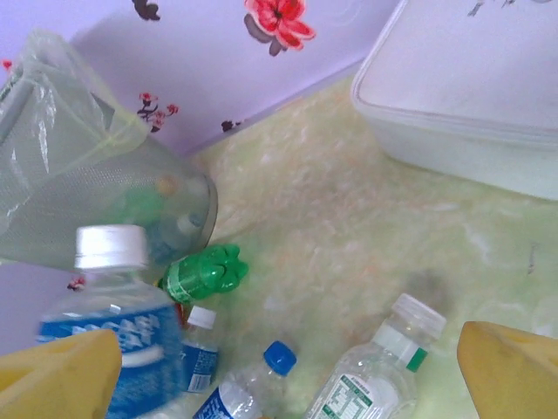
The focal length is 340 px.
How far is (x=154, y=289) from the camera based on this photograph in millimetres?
175

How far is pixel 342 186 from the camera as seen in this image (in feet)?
1.34

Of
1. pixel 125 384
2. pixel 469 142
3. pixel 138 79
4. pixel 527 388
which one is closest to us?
pixel 527 388

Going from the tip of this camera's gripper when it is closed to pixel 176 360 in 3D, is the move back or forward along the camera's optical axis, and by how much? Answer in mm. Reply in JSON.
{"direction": "forward", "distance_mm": 75}

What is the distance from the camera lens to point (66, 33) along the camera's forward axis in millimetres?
481

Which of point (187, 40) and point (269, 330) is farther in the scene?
point (187, 40)

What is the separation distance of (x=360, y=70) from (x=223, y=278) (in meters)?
0.28

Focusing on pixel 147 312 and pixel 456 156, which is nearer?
pixel 147 312

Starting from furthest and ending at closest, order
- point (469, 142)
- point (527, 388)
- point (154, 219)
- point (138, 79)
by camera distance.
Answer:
point (138, 79) → point (154, 219) → point (469, 142) → point (527, 388)

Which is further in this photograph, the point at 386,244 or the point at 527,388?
the point at 386,244

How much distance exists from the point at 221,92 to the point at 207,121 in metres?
0.08

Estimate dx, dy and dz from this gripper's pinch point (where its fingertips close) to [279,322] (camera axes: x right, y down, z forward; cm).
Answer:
(-0.4, 9.0, 29.1)

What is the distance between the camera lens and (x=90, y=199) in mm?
380

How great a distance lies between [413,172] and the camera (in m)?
0.36

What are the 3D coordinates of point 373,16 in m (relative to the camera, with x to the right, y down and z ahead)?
(0.122, -0.256, 0.444)

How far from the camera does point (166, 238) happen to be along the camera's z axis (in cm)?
46.9

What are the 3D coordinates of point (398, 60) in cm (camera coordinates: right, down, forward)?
(10.8, -13.8, 31.1)

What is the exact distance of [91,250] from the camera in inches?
6.66

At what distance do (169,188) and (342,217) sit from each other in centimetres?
23.7

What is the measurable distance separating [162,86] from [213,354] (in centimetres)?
42.7

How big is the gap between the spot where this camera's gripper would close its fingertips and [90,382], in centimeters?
5.0

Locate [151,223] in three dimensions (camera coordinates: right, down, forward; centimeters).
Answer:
(-17.0, 1.7, 44.4)

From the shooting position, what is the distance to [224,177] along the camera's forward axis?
560mm

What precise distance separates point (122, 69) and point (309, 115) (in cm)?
30.8

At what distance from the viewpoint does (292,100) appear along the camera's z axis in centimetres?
54.1

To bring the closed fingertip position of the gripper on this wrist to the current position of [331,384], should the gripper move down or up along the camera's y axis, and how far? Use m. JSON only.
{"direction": "down", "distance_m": 0.100}

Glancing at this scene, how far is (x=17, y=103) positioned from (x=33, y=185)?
78 mm
